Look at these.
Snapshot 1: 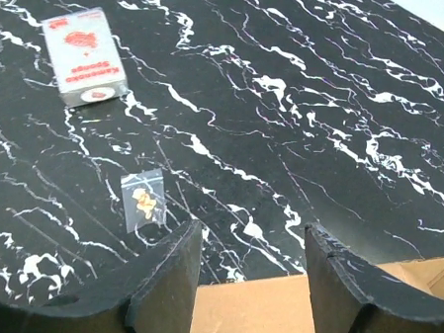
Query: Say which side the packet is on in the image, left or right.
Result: Left.
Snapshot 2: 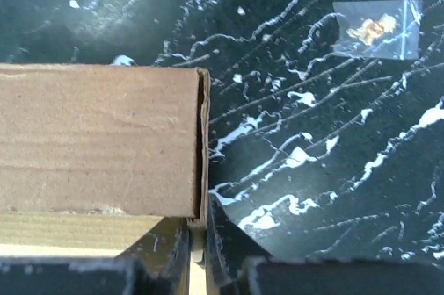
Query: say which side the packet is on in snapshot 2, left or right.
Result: Right.
